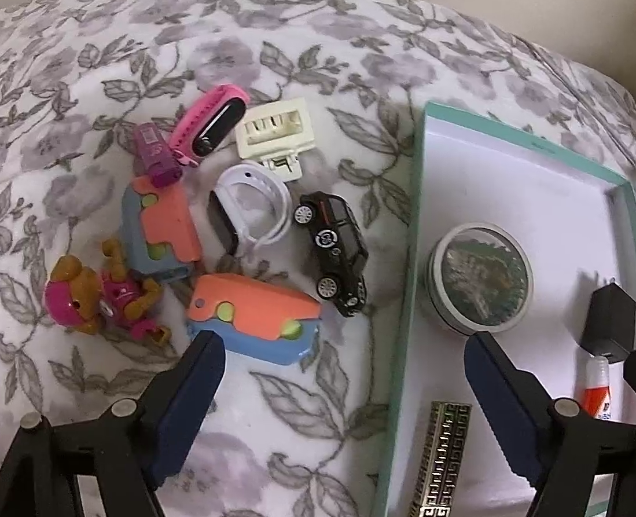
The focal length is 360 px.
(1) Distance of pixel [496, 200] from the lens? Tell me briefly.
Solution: The camera is 24.6 cm from pixel [496, 200].
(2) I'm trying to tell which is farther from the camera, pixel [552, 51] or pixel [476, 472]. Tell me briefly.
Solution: pixel [552, 51]
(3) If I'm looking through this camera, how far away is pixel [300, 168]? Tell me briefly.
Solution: It's 23.2 cm away.
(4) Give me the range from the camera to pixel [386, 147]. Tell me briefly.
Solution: Somewhere near 25.3 cm.
